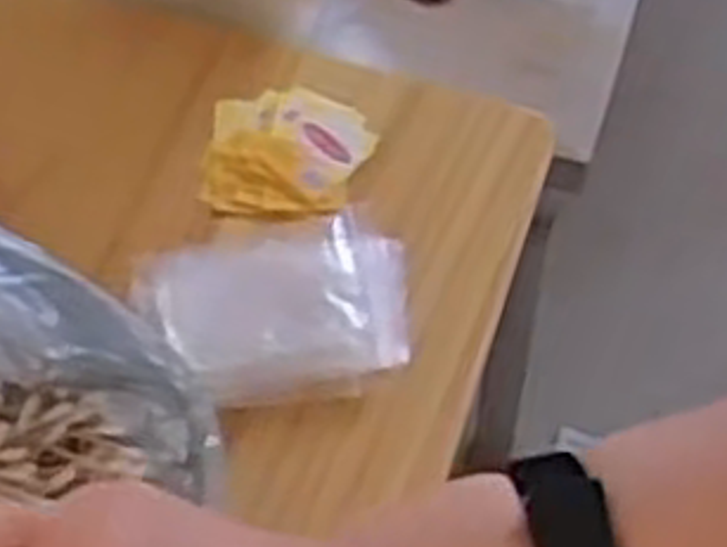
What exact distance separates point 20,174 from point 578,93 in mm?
295

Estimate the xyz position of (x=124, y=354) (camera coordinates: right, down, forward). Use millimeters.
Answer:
(-88, 30, 610)

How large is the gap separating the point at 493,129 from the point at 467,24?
0.123m

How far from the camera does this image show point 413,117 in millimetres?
805

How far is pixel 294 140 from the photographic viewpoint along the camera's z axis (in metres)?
0.795

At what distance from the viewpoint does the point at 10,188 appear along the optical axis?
0.808 meters

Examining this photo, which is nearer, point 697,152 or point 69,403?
point 69,403

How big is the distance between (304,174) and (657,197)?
675 millimetres

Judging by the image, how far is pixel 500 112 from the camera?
80.5cm

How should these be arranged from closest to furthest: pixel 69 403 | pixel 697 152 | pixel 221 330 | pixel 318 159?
1. pixel 69 403
2. pixel 221 330
3. pixel 318 159
4. pixel 697 152

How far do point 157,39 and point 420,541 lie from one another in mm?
425

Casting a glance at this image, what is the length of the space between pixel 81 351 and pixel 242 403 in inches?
5.41

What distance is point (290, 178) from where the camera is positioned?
78.2cm

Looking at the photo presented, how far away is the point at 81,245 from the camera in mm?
809

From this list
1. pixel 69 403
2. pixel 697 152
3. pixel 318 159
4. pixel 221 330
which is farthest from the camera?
pixel 697 152

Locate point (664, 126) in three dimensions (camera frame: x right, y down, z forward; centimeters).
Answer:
(26.8, -13.1, 144.7)

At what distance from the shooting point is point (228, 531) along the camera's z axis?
0.469m

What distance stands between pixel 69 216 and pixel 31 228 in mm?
19

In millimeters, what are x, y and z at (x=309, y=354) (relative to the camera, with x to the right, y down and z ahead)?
(-24, 36, 721)

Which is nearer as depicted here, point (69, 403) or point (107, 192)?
point (69, 403)

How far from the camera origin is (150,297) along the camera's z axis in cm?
75.2

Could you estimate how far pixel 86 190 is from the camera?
812 millimetres
